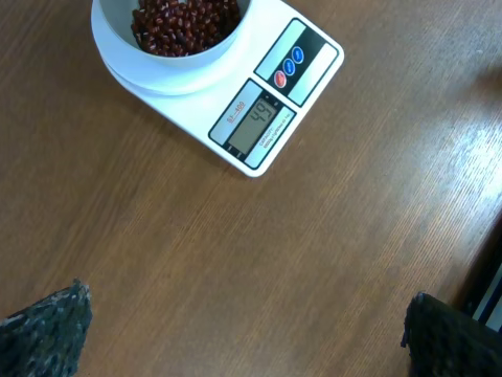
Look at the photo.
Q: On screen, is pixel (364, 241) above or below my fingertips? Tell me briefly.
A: In the picture, pixel (364, 241) is above the fingertips.
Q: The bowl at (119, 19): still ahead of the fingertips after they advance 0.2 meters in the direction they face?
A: Yes.
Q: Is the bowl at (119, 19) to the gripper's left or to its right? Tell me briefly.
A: Easy: left.
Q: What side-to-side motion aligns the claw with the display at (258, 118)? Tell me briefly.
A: Approximately 0.005 meters right.
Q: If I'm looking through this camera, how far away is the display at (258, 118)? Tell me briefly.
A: Close to 0.316 meters.
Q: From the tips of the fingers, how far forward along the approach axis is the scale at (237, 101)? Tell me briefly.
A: The scale at (237, 101) is 0.246 meters ahead.
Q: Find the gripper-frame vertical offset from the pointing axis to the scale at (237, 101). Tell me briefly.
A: Estimate: 0.007 meters up.
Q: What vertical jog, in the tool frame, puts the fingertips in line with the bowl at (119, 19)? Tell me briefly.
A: Jog 0.076 meters up.
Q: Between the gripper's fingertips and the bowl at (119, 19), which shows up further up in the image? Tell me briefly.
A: In the image, the bowl at (119, 19) appears further up.
